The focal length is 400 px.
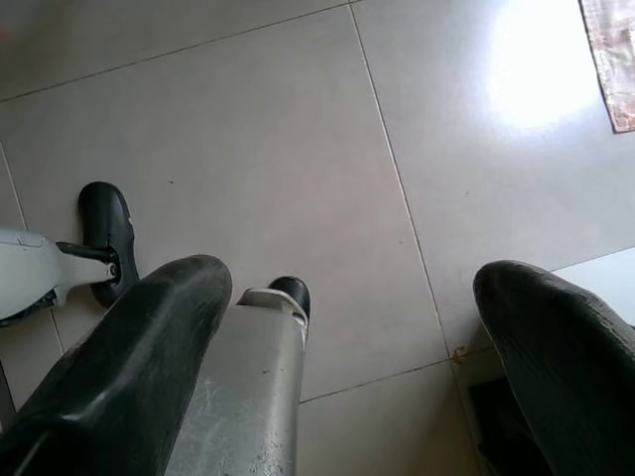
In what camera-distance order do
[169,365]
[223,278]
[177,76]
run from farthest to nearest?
[177,76] → [223,278] → [169,365]

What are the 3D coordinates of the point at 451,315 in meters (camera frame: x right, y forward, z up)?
(0.213, 0.633, -0.131)

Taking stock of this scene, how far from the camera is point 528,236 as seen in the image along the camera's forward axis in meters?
0.630

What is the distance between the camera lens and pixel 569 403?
0.224ft

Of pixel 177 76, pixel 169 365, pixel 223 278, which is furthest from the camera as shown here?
pixel 177 76

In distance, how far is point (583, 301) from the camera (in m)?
0.070

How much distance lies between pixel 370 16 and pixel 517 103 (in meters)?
0.267

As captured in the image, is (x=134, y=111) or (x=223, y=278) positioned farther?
(x=134, y=111)

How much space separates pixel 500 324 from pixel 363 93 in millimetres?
576

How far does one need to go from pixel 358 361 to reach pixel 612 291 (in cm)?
40.6

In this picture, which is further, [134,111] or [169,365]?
[134,111]

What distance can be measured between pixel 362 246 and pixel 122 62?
1.519 ft

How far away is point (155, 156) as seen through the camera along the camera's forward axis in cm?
60.9

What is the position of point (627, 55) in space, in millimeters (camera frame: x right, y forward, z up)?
(489, 625, 283)

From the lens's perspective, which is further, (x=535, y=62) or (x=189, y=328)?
(x=535, y=62)

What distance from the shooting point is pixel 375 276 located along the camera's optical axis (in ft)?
2.057

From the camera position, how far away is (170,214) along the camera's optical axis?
0.613m

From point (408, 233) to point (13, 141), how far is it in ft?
2.051

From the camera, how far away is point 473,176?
0.625 meters

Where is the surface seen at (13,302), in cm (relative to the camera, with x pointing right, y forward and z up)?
(-28.2, 36.4, -6.4)

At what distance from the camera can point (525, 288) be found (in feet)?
0.272

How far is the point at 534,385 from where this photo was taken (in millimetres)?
79

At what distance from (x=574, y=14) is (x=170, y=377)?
0.791 m
